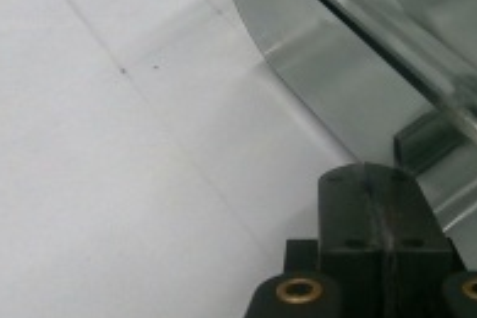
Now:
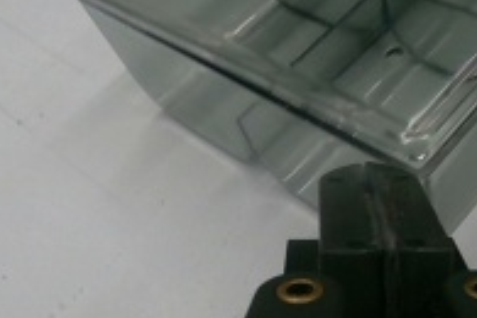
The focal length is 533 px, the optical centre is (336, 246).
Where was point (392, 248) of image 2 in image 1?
on the gripper
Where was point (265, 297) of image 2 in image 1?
on the gripper
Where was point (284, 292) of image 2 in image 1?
on the gripper
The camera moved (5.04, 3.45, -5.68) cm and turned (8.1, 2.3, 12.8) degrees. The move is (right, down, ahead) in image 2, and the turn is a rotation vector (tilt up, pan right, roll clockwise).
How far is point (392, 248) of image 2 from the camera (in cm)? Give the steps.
Same point in image 1: it moves with the camera, so can't triangulate
Depth ≈ 8.2 cm
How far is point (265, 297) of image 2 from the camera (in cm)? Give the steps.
Same point in image 1: it moves with the camera, so can't triangulate
Depth ≈ 7.7 cm
